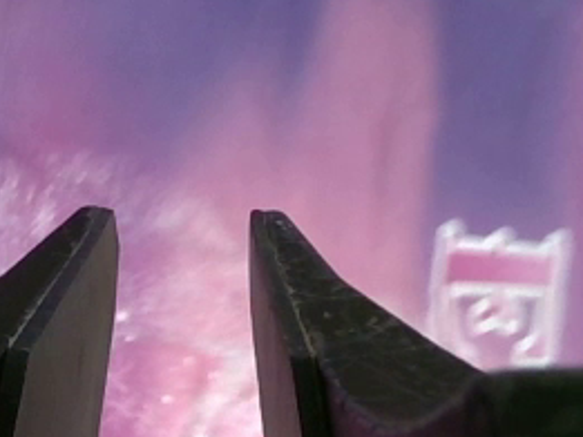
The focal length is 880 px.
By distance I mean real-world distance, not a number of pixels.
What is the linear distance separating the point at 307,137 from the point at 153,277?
0.075m

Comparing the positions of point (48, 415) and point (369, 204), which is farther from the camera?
point (369, 204)

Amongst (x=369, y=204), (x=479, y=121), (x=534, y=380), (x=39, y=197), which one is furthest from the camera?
(x=479, y=121)

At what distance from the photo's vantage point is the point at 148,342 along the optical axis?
0.885ft

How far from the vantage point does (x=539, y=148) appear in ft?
1.260

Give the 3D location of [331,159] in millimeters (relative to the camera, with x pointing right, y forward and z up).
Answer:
(14, 311, 21)

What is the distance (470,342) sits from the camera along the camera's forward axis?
366mm

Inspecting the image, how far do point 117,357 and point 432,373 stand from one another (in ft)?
0.641

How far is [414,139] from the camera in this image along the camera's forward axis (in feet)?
1.102

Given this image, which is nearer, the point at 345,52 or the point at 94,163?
the point at 94,163

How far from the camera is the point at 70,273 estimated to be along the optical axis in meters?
0.110

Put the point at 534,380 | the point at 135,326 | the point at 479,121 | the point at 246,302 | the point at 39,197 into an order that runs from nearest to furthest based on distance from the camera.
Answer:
the point at 534,380 < the point at 39,197 < the point at 135,326 < the point at 246,302 < the point at 479,121

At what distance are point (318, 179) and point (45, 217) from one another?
10.2 cm

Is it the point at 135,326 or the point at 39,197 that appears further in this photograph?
the point at 135,326

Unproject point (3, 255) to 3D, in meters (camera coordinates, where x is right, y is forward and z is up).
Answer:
(-0.080, 0.237, -0.010)

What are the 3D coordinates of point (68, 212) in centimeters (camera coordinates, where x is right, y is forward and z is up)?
(-6.4, 24.8, 0.2)

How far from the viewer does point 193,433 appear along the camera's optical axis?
28.3 centimetres

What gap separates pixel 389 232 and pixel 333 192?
0.106 ft

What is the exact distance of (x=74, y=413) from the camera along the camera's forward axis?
0.381 feet

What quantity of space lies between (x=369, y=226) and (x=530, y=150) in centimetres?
9.6

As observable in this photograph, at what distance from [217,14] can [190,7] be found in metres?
0.011

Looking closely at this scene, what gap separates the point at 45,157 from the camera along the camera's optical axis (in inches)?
9.53

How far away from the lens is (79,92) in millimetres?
247
